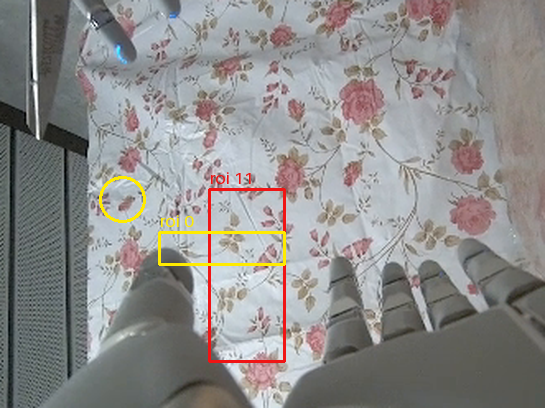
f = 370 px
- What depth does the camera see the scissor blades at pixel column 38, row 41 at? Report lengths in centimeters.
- 23.0 cm, roughly.
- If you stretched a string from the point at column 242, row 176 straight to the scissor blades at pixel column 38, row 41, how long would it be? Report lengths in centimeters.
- Somewhere around 52.9 cm.
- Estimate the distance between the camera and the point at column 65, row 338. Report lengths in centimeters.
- Estimated at 151.9 cm.
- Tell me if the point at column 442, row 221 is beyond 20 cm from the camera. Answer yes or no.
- Yes.
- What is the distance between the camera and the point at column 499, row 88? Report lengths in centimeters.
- The camera is 44.8 cm from the point at column 499, row 88.
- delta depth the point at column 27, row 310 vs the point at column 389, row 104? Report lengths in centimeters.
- The point at column 27, row 310 is 80.4 cm farther back.
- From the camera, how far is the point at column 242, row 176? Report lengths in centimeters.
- The point at column 242, row 176 sits about 75.4 cm away.
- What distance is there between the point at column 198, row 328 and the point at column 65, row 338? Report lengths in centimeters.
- Looks like 103.9 cm.
